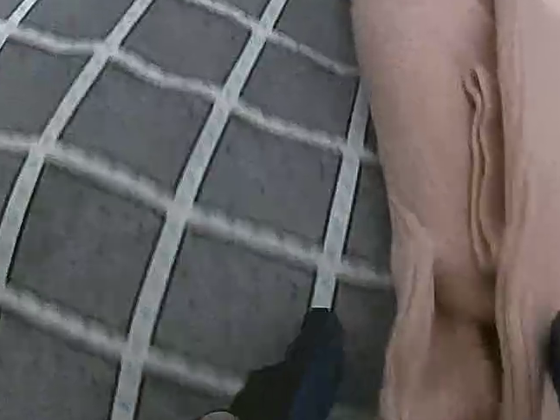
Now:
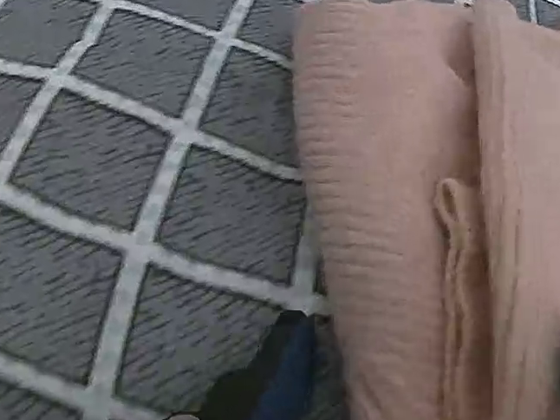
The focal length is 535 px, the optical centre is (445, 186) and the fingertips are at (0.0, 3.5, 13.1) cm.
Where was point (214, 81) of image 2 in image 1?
out of view
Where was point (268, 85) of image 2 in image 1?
[330, 6]
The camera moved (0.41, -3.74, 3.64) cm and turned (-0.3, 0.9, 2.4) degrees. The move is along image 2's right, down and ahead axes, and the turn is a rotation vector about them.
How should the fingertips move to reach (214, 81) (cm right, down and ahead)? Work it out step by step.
In image 1: out of view, so can't triangulate
Estimated depth ≈ 14.8 cm
Right of the camera ≈ -7.0 cm
Down from the camera ≈ -3.2 cm
Offset = (right, down, depth) − fingertips = (-7.0, -3.2, 14.8) − (0.0, 3.5, 13.1) = (-7.0, -6.7, 1.7) cm
Between the fingers? no
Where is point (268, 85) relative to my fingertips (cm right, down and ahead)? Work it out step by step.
In image 1: (330, 6)
Lens distortion: too large to triangulate
Estimated depth ≈ 15.7 cm
Right of the camera ≈ -5.5 cm
Down from the camera ≈ -3.1 cm
Offset = (right, down, depth) − fingertips = (-5.5, -3.1, 15.7) − (0.0, 3.5, 13.1) = (-5.5, -6.6, 2.6) cm
Between the fingers? no
